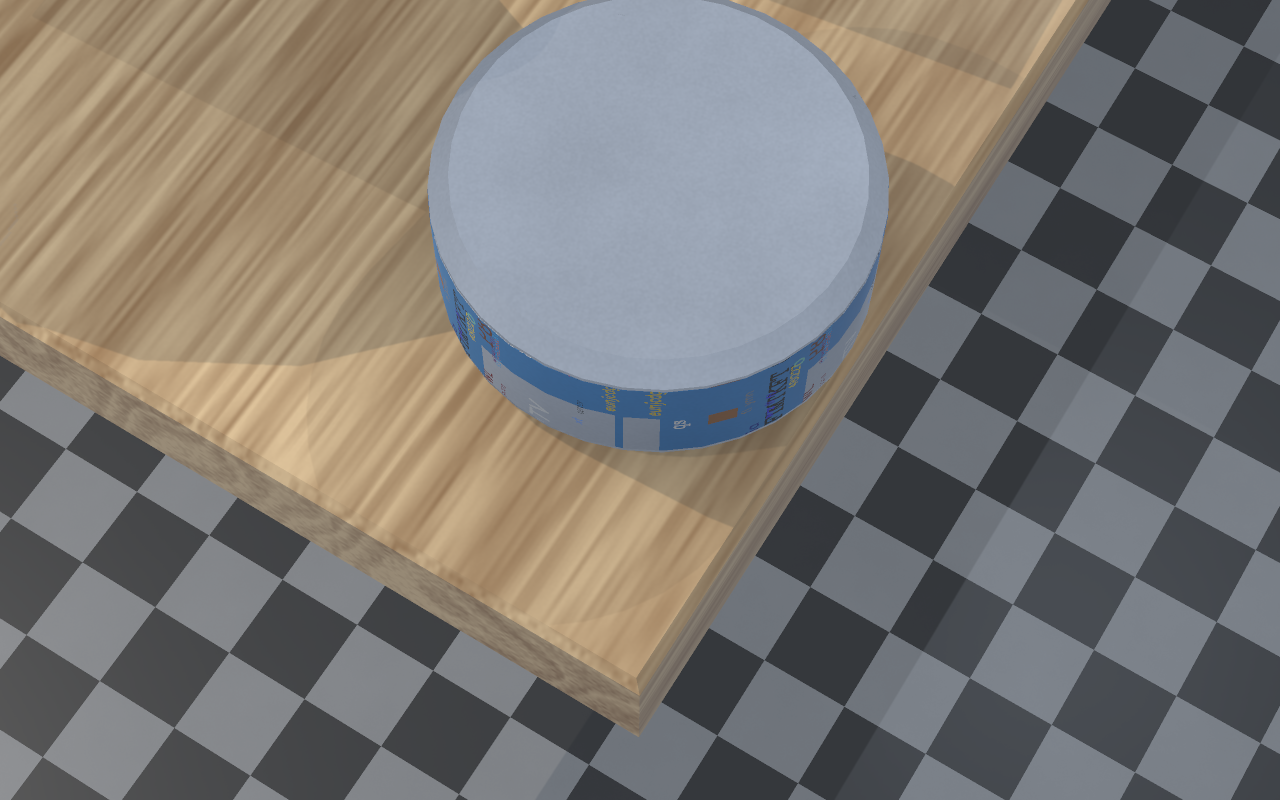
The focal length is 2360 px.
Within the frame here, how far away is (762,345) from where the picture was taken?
1.370 ft

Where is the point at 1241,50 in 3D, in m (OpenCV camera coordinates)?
(0.338, -0.196, 1.326)

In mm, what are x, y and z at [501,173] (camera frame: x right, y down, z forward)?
(-25, -41, 431)

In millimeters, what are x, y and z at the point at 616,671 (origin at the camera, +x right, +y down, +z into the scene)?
(-4, 49, 428)

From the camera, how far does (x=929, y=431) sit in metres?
1.22

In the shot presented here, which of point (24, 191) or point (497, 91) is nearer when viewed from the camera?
point (497, 91)

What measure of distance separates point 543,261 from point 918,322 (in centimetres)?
84.5

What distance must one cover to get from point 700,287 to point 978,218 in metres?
0.88

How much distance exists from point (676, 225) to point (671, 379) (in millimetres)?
30

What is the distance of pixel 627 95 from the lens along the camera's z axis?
43.8cm

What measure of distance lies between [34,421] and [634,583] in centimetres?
84.9

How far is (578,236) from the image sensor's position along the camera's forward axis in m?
0.43

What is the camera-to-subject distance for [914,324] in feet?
4.10

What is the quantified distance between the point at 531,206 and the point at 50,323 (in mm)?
101

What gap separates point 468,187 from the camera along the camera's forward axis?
1.410 ft

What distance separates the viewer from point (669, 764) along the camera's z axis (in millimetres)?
1147

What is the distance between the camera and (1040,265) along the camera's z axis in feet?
4.16

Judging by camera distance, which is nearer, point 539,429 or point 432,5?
point 539,429

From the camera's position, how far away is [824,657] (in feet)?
3.84

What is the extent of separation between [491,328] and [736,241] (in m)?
0.05
